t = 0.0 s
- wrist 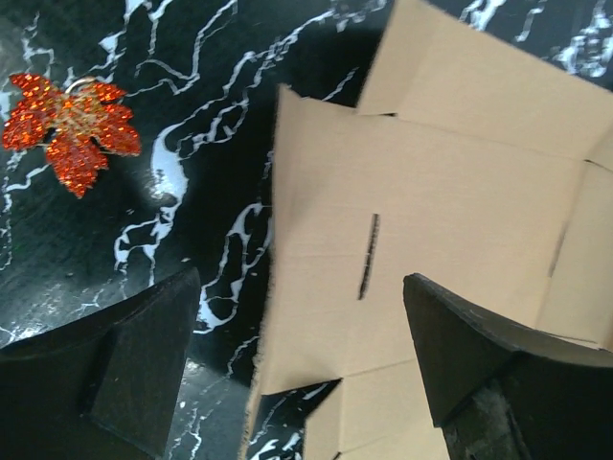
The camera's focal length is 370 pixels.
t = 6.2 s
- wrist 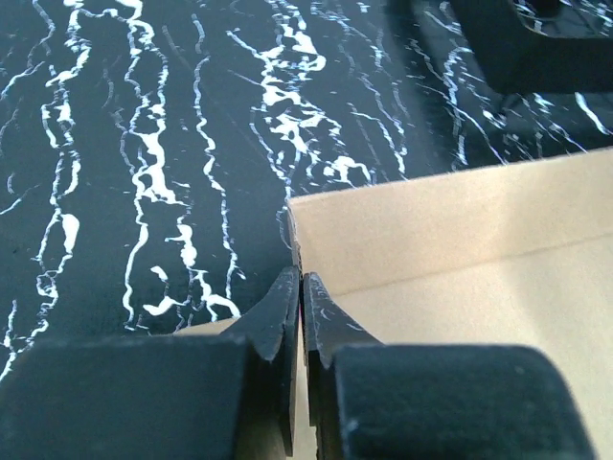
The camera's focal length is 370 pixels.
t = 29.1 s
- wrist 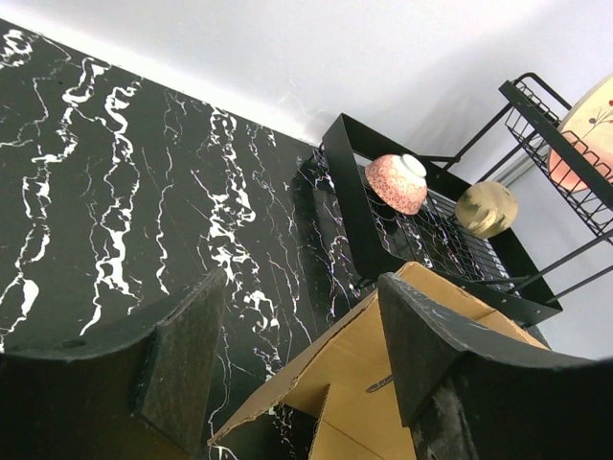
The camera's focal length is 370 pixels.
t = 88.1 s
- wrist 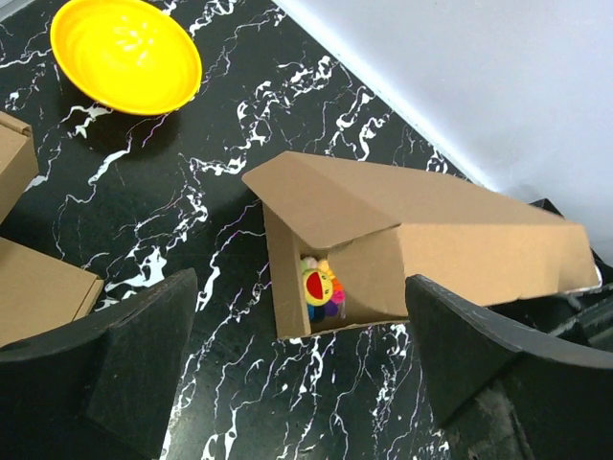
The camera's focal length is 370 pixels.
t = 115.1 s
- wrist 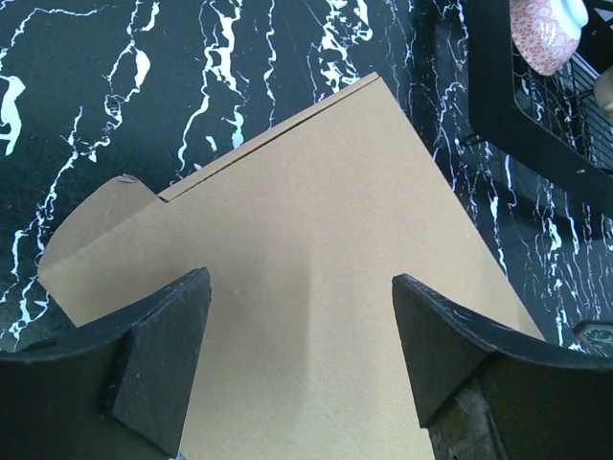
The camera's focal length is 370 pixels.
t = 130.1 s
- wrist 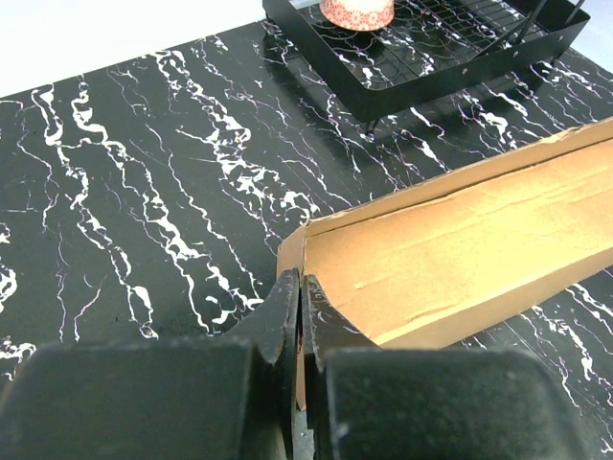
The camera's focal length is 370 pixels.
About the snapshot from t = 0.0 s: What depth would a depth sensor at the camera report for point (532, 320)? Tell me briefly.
Roughly 39.5 centimeters from the viewpoint.
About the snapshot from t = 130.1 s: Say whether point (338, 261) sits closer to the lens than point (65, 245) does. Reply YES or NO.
YES.
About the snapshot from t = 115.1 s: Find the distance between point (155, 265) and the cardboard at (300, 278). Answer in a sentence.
It's about 7.1 centimeters.
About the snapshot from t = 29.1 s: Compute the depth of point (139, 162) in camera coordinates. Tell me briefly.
About 39.0 centimeters.
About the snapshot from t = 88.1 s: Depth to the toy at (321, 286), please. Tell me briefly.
Somewhere near 39.2 centimeters.
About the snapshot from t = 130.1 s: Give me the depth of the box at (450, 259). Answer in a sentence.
Its depth is about 19.3 centimeters.
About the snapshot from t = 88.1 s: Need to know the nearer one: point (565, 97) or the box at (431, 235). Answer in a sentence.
That's the box at (431, 235).
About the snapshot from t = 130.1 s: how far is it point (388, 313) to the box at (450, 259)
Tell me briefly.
4.6 centimeters or so.
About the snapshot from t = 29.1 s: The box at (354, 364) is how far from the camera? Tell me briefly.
26.8 centimeters.
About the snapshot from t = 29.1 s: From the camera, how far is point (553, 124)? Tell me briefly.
Depth: 51.2 centimeters.
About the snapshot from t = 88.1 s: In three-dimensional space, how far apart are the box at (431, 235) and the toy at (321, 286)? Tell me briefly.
Roughly 17.3 centimeters in a straight line.
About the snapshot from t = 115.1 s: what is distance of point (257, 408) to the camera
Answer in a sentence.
Its depth is about 17.1 centimeters.
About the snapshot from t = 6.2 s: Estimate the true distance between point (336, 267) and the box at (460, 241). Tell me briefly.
Just about 8.0 centimeters.
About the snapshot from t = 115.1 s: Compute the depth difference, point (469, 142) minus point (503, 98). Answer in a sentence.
It's 5.5 centimeters farther away.
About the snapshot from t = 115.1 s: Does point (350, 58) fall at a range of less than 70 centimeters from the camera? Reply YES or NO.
YES.
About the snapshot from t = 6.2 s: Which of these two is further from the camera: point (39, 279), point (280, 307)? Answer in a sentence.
Point (39, 279), it's more distant.
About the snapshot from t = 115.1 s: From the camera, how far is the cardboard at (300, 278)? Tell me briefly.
Estimated at 19.6 centimeters.
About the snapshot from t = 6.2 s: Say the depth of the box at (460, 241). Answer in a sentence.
It's 22.5 centimeters away.
